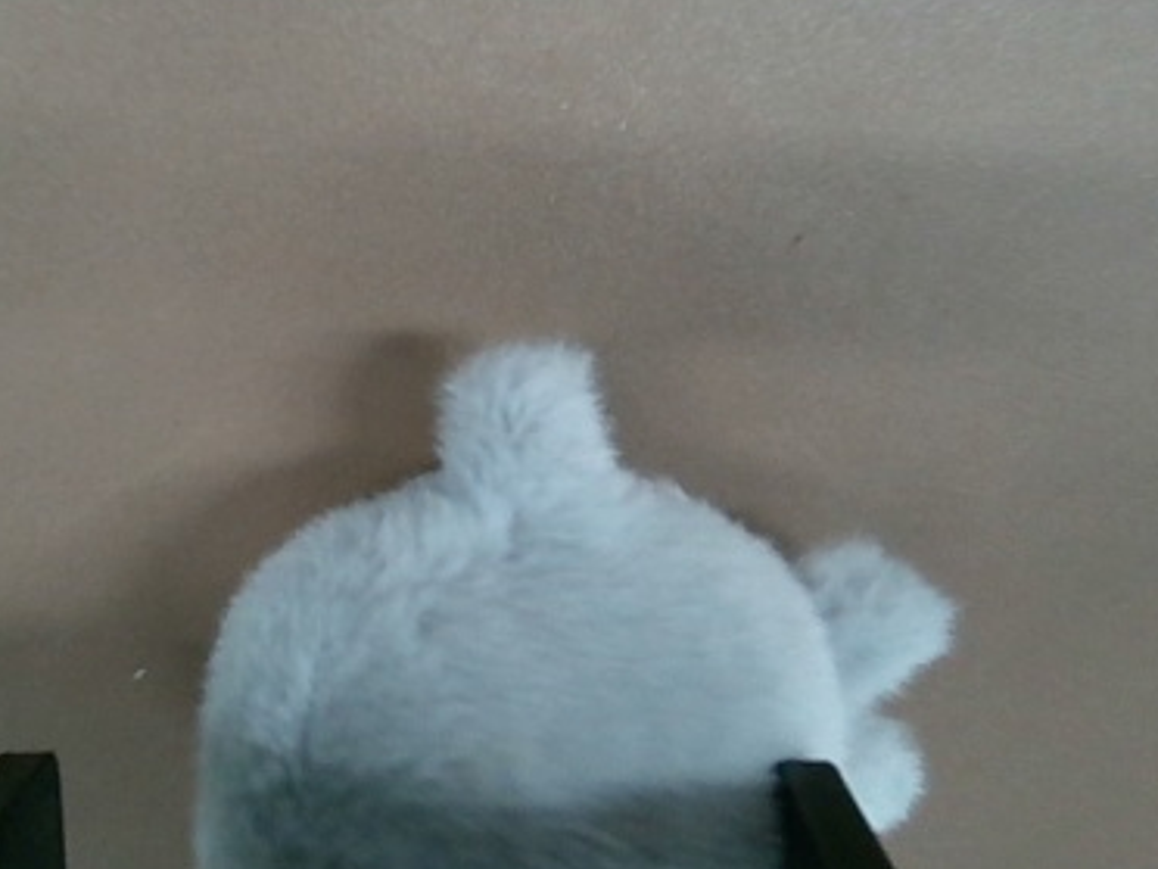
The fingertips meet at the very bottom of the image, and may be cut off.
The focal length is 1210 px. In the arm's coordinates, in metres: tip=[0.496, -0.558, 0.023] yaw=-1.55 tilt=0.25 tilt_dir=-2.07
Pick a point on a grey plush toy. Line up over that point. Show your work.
Grey plush toy: pixel (530, 780)
Where the gripper would land: (416, 827)
Offset right in the picture ≈ 0.010 m
Offset up in the picture ≈ 0.019 m
Picture right, in the arm's axes = (cos(yaw), sin(yaw)) = (cos(-1.55), sin(-1.55)) = (0.021, -1.000)
Picture up, in the arm's axes = (-sin(yaw), cos(yaw)) = (1.000, 0.021)
Move = offset right · picture right + offset up · picture up = 0.010 · (0.021, -1.000) + 0.019 · (1.000, 0.021) = (0.019, -0.010) m
Target = tip + move = (0.496, -0.558) + (0.019, -0.010) = (0.515, -0.568) m
Length of the move = √(0.019² + (-0.010)²) = 0.021 m
Lined up before moving (within 0.02 m)? 0.021 ≥ 0.02, so no
